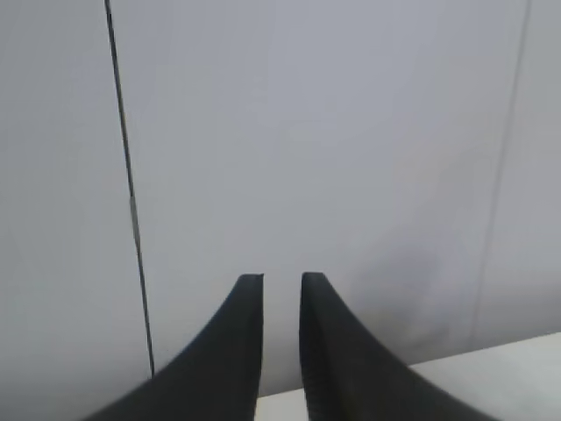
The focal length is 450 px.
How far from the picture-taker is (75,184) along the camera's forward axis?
406 mm

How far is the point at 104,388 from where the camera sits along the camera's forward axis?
0.486 metres

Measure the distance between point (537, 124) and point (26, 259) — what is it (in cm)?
54.5

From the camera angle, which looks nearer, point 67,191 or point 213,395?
point 213,395

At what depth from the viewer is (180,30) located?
1.267ft

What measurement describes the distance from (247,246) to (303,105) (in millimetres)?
152

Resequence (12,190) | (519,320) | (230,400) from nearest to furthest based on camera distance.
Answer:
1. (230,400)
2. (12,190)
3. (519,320)

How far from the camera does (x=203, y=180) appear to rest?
43.3cm

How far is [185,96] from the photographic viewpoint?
0.405 m

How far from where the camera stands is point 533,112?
0.504 meters

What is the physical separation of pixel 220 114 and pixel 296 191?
108 mm

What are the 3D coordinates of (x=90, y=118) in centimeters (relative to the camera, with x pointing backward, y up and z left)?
(-39.0, 6.8, 16.7)

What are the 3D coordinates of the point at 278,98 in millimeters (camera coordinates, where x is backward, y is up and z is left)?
(-426, 94, 7)

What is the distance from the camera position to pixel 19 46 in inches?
14.20

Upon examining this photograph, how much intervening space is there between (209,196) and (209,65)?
0.121m

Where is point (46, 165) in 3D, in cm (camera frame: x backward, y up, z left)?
(-39.4, 2.9, 20.8)

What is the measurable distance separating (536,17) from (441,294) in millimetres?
321

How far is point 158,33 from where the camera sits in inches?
15.08

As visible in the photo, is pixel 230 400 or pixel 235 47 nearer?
pixel 230 400

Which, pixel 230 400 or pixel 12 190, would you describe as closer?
pixel 230 400

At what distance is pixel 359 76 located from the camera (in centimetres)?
44.0

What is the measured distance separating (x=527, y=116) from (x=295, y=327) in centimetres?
34.8

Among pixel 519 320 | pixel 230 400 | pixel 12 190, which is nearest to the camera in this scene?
pixel 230 400
